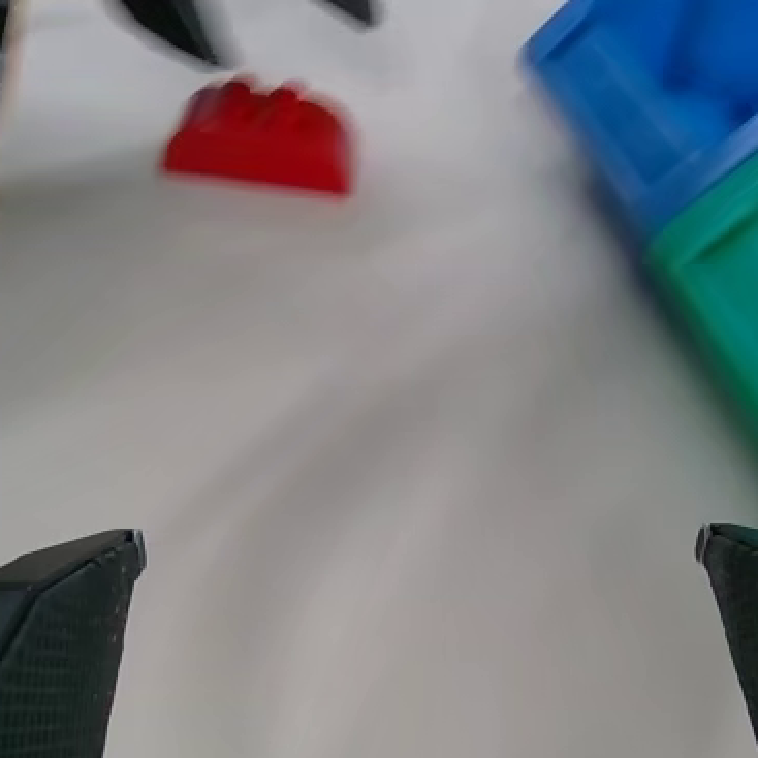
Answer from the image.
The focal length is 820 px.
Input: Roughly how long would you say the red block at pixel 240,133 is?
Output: 2.1 inches.
